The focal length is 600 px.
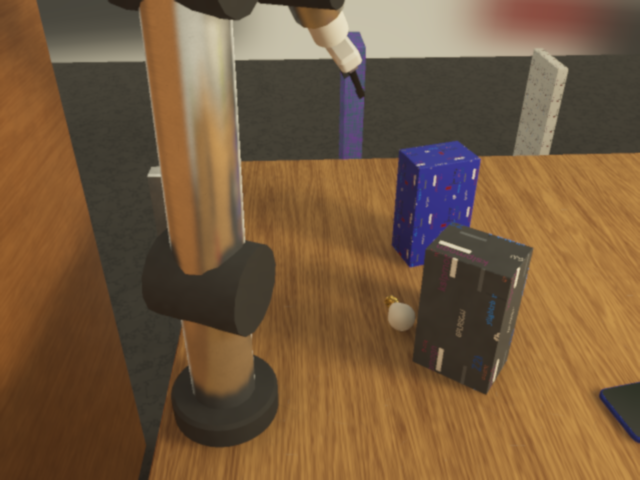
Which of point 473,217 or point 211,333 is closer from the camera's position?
point 211,333

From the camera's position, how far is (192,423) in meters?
0.635

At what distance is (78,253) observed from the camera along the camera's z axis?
4.036 feet

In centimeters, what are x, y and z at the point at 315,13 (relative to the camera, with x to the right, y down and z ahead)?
(-0.5, -27.3, 72.3)

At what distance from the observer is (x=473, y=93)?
416.9 cm

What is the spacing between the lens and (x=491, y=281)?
63.0 cm

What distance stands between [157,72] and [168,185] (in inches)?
3.85

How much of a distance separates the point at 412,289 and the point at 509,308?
0.234 metres

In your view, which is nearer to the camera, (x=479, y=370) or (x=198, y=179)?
(x=198, y=179)

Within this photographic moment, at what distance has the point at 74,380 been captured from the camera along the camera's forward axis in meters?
1.190

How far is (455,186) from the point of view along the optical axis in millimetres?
868

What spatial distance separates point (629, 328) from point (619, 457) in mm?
226

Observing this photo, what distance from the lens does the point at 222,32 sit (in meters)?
0.456

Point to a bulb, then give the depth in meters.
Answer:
(399,314), 0.783 meters

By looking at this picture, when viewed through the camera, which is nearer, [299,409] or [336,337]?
[299,409]

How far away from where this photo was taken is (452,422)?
67.6cm

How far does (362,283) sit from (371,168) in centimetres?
38.1

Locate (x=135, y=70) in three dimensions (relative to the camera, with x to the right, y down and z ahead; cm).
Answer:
(-141.4, -129.9, 459.4)
